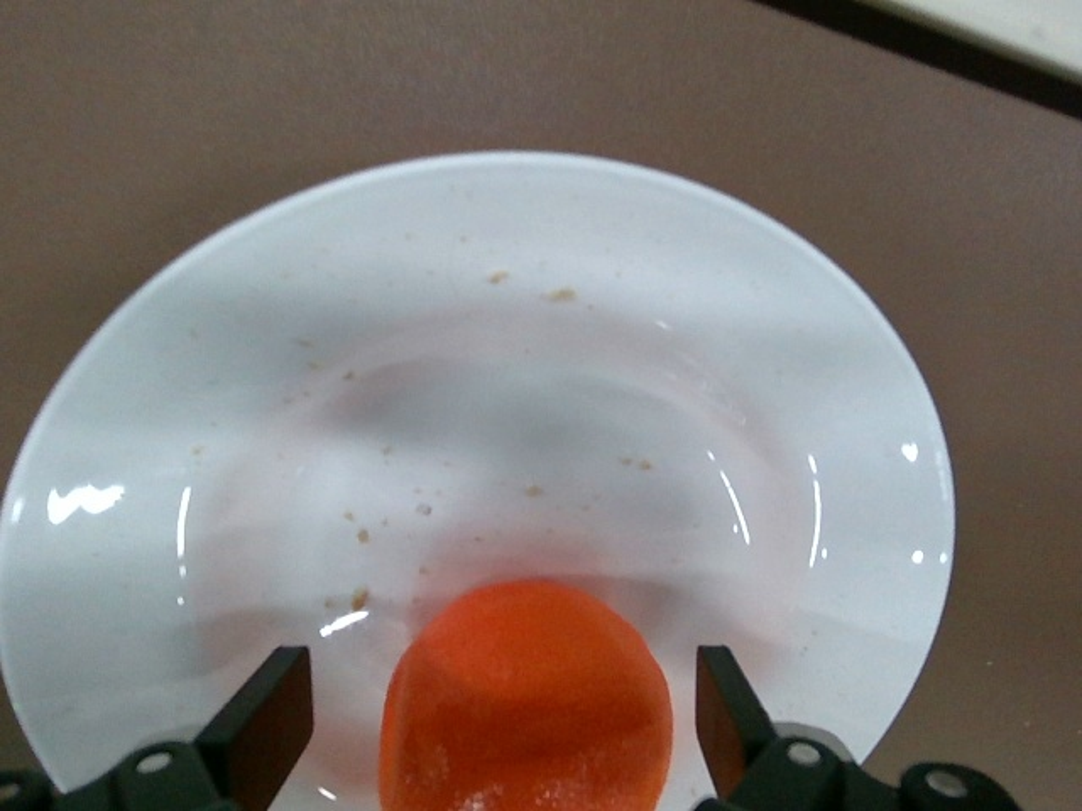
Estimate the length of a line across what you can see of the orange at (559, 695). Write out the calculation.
Real size: about 6.7 cm
Opposite edges: (387, 695), (668, 695)
Size in the image = 668 - 387 = 281 px
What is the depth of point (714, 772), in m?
0.13
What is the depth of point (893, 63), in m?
0.16
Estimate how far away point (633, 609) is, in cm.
19.4
